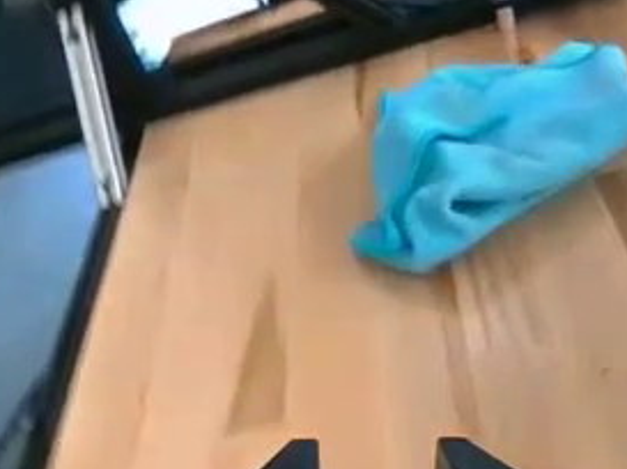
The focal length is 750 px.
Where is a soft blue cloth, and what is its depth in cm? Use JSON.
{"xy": [497, 132], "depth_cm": 42.9}
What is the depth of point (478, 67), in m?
0.502
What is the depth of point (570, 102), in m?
0.422
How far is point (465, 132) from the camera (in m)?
0.424
